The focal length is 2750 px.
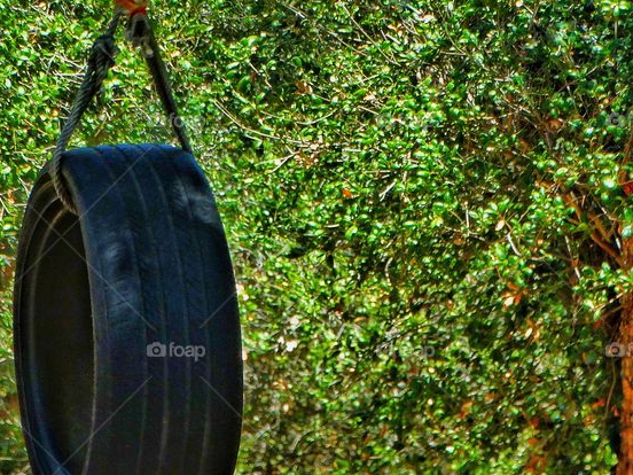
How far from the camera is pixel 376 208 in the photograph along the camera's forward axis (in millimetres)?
15683

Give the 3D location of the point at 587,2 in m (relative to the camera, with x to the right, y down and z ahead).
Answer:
(1.49, -1.29, 15.11)

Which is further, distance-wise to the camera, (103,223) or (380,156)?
(380,156)

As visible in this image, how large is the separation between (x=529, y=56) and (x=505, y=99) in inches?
11.1

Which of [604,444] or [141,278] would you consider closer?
[141,278]

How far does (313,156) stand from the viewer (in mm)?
16671

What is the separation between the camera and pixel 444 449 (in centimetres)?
1654

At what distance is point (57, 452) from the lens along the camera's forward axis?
9.00m

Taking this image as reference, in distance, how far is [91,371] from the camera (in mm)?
9562

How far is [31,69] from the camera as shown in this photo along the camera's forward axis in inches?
674

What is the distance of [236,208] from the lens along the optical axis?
16719 millimetres

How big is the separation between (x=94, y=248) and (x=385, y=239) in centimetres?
816

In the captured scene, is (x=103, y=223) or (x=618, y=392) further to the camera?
(x=618, y=392)

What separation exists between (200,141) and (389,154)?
6.97 feet

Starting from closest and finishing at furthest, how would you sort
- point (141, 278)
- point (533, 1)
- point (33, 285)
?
1. point (141, 278)
2. point (33, 285)
3. point (533, 1)

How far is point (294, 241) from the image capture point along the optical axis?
16.8 metres

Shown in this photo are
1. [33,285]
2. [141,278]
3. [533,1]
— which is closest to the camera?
[141,278]

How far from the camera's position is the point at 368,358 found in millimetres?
16308

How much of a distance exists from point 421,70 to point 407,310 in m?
1.43

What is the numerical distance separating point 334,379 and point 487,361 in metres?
0.96

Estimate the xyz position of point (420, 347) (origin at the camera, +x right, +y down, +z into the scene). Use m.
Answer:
(0.61, 0.64, 16.21)

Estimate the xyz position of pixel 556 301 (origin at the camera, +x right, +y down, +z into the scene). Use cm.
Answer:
(137, 36, 1566)

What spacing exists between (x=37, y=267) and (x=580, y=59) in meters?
6.58
